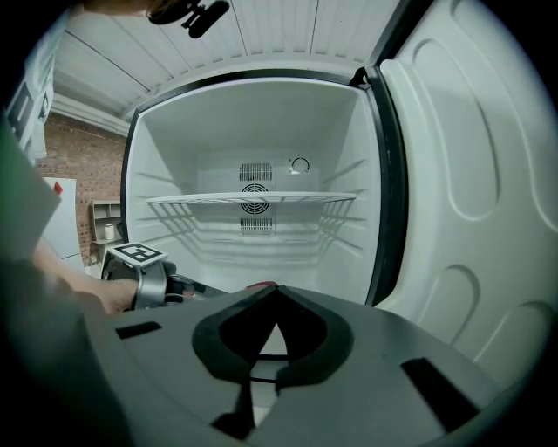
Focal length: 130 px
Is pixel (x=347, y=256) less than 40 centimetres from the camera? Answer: Yes
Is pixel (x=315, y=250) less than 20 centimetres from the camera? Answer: No
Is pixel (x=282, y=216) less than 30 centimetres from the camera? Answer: No
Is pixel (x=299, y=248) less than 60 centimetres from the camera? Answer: Yes
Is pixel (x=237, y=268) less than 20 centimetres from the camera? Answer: No
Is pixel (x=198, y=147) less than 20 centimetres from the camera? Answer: No
